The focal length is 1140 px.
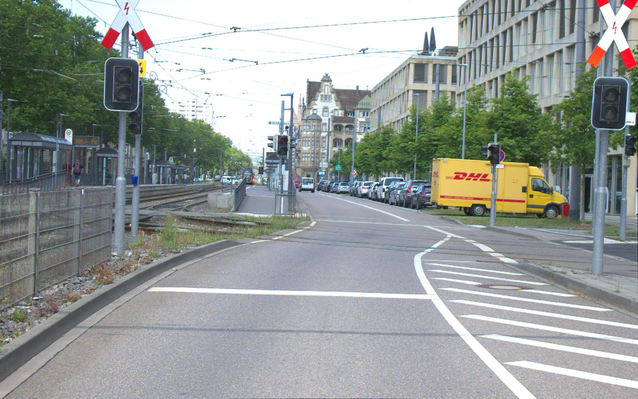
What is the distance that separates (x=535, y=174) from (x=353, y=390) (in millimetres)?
49493

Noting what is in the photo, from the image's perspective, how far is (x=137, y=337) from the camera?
1028cm

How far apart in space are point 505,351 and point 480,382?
1566 millimetres

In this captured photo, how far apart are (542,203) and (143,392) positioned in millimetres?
50242

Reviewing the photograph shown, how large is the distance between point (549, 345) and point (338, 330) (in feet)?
6.64

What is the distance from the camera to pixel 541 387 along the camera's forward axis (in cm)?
828

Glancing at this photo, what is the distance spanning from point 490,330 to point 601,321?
5.57ft

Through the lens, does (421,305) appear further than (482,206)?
No

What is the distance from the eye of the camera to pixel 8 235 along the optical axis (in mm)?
9964

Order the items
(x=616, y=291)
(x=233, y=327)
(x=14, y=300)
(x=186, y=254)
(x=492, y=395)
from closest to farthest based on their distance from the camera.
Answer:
(x=492, y=395) → (x=14, y=300) → (x=233, y=327) → (x=616, y=291) → (x=186, y=254)

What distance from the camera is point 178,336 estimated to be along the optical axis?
34.2ft

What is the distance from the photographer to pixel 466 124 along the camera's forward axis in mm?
73285

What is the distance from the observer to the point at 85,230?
1366cm

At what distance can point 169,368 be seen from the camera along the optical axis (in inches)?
345

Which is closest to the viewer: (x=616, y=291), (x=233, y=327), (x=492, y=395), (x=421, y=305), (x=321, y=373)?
(x=492, y=395)

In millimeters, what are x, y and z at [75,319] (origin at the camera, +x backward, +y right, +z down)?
(-10475, -2216, 1133)

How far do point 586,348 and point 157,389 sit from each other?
4.23 m

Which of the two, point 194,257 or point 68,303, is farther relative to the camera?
point 194,257

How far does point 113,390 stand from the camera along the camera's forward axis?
7909 millimetres

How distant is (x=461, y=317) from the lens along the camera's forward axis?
483 inches

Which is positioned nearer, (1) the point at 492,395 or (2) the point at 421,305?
(1) the point at 492,395

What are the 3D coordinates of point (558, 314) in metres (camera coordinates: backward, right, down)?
(-12.81, 2.71, 1.33)

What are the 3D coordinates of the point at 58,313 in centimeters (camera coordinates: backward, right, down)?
(-1065, -242, 110)
